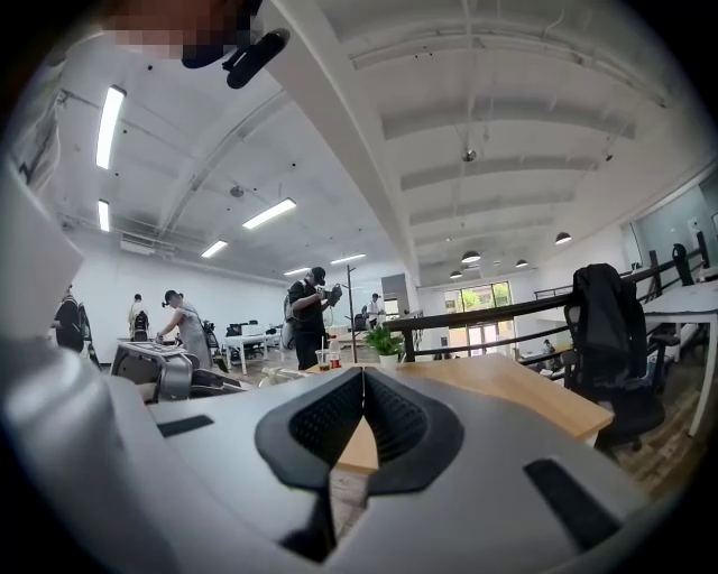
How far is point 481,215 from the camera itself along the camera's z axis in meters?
3.951

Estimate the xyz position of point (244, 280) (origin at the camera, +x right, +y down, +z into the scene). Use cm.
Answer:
(-431.4, -12.3, 530.1)

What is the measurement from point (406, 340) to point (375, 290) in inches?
184.44

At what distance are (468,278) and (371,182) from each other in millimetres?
5831

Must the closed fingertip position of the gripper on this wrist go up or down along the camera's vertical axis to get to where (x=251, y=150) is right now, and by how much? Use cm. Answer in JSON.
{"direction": "up", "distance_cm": 206.5}

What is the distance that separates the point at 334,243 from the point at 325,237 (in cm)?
54.7

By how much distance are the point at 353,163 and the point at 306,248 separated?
5.110 metres

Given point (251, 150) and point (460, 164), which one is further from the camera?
point (460, 164)

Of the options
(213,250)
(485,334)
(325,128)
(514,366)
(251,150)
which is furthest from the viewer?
(485,334)

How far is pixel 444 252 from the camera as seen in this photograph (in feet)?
19.127

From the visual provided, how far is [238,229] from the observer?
12.711ft

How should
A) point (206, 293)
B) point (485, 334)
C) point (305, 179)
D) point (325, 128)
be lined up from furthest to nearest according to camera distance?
1. point (485, 334)
2. point (206, 293)
3. point (305, 179)
4. point (325, 128)

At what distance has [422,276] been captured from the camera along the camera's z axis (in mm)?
6114

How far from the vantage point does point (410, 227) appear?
4.507 meters

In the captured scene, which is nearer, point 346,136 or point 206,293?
point 346,136

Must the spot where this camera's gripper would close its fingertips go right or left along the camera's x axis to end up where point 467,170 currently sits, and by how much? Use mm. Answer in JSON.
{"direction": "right", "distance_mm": 2016}

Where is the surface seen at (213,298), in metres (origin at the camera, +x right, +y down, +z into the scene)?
(-4.777, 0.459, 4.304)

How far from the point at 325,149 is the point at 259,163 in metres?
1.113

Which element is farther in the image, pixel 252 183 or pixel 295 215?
pixel 295 215

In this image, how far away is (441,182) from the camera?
2950mm

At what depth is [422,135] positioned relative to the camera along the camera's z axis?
79.50 inches

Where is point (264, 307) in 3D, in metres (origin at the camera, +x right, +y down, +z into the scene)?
(-3.744, 0.873, 5.728)

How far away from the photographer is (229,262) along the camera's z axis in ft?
15.605

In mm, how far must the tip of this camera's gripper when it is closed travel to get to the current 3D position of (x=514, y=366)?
906

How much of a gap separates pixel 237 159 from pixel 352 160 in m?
2.422

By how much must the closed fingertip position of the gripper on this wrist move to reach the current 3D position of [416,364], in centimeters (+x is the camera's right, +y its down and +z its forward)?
(30.2, 40.8, 78.5)

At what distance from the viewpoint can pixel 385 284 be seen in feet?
18.863
